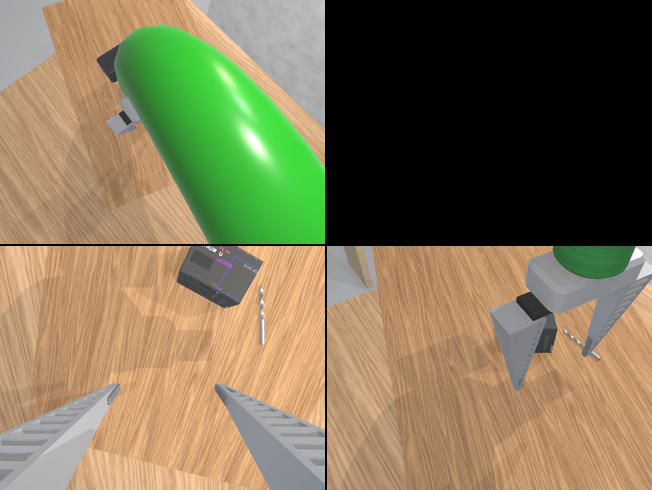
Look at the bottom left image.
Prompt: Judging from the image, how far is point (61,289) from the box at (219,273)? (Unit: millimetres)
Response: 174

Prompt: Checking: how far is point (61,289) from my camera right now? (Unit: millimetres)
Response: 214

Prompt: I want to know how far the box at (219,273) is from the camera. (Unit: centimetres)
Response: 16.4

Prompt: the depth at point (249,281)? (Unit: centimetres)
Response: 16.5

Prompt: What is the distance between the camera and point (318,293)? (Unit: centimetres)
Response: 20.8

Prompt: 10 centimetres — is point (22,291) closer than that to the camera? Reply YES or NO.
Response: NO.

